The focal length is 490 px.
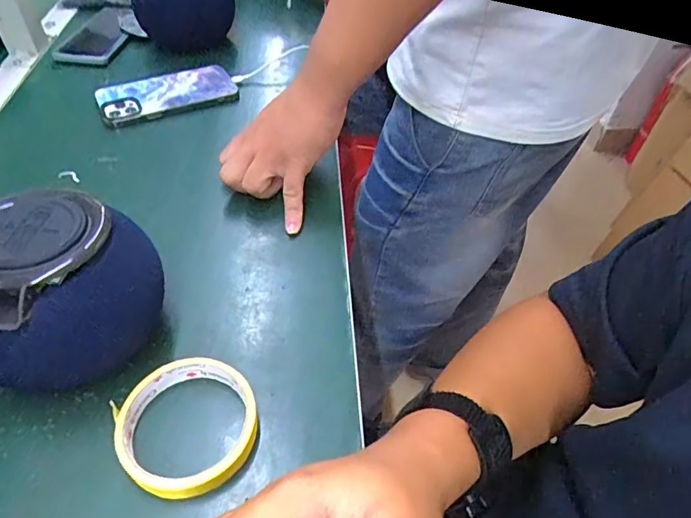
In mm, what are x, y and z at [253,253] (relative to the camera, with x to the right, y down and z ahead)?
(-83, -5, 442)

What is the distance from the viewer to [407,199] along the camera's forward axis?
2.175 feet

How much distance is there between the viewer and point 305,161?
456 millimetres

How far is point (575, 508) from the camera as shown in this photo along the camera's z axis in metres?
0.31

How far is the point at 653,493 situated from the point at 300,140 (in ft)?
1.17

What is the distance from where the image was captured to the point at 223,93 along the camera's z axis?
1.925 ft

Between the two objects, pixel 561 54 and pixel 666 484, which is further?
pixel 561 54

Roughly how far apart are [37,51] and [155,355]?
508mm

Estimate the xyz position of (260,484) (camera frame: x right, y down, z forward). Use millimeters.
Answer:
(-55, 144, 311)

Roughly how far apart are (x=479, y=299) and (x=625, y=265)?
71.4cm

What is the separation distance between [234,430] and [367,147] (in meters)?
0.97

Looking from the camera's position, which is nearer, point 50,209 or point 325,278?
point 50,209

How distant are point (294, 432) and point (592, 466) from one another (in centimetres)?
19.2

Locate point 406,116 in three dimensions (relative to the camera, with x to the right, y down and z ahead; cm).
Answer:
(7.6, -17.8, 60.7)

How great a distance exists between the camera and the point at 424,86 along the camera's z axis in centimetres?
56.0

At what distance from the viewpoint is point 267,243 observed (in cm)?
45.1

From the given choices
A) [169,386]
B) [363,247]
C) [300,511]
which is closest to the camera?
[300,511]

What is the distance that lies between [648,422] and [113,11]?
2.769 feet

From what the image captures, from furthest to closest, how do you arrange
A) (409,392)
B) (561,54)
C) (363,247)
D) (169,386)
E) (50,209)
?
(409,392) → (363,247) → (561,54) → (169,386) → (50,209)

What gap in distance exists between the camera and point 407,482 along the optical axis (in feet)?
0.81

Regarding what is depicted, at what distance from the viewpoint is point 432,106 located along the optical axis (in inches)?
22.41

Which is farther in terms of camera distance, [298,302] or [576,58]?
[576,58]

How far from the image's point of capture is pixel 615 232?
1.76 meters
